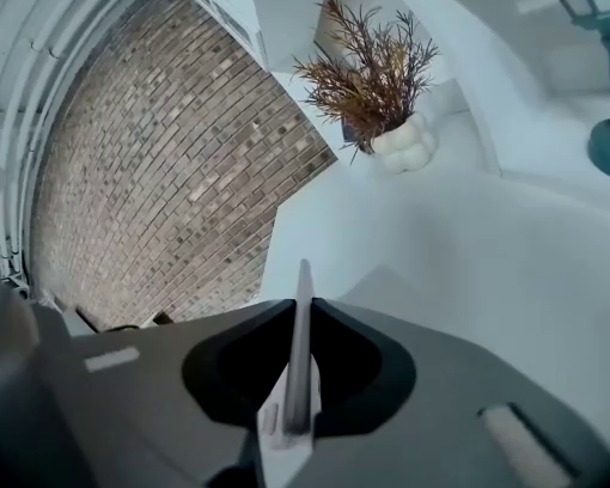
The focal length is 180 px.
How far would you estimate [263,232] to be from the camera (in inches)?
40.64

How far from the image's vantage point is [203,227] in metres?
0.989

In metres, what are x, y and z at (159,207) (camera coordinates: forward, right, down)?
(0.908, -0.877, -0.191)

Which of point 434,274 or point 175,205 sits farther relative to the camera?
point 175,205

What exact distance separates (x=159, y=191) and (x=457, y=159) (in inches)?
50.28

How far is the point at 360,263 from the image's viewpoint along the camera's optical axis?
0.671 ft

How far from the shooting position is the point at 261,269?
114.4 cm

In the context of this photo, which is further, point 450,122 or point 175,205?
point 175,205

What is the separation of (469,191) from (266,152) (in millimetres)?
887

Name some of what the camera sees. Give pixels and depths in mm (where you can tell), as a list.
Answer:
- white pot (407, 146): 239 mm
- calculator (300, 357)
- blue lantern (609, 44)

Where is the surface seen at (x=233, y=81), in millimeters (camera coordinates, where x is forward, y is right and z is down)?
(655, -366, -796)

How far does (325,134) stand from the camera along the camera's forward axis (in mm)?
701

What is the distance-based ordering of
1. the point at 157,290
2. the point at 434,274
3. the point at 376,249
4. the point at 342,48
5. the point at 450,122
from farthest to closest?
1. the point at 157,290
2. the point at 342,48
3. the point at 450,122
4. the point at 376,249
5. the point at 434,274

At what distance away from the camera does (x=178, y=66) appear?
0.566 metres

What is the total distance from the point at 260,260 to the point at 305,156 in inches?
26.36

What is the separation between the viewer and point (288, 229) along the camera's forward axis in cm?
49.8

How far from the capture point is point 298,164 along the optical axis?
2.883 ft

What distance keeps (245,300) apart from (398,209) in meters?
1.246
